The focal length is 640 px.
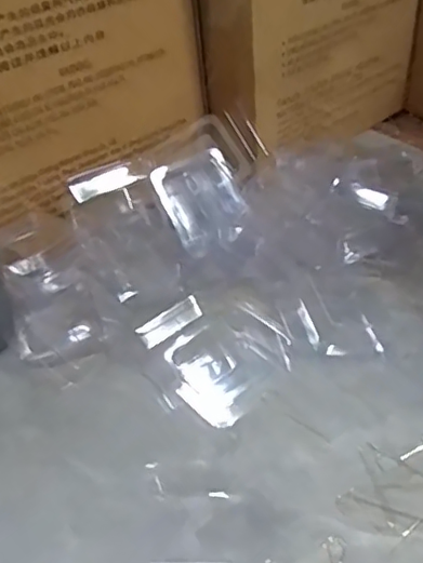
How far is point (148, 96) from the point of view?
0.624 meters

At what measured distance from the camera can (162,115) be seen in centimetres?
64.3

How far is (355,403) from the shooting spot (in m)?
0.465

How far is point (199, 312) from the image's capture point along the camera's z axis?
54.6 centimetres

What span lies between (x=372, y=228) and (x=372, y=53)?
0.271 metres

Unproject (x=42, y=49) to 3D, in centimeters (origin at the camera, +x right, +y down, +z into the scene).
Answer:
(-14.0, -19.4, 53.4)

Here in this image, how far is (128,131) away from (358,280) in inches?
10.46

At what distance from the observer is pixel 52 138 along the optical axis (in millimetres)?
576

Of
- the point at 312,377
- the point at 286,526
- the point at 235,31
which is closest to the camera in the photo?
the point at 286,526

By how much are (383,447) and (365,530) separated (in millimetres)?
63

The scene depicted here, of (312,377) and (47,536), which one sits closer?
(47,536)

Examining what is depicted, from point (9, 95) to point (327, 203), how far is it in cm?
29.8

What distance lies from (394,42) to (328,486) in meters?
0.564

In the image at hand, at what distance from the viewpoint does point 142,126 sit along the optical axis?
24.90 inches

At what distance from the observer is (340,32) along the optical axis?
0.679 meters

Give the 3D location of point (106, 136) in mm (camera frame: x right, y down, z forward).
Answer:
(-99, -139, 612)

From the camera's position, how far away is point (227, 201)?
1.934 ft

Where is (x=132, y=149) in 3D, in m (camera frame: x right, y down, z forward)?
(-0.078, -0.132, 0.637)

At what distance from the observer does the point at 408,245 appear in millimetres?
579

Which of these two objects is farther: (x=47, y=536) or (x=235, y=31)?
(x=235, y=31)

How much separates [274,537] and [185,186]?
1.072 feet

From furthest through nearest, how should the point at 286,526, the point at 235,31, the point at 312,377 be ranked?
the point at 235,31
the point at 312,377
the point at 286,526
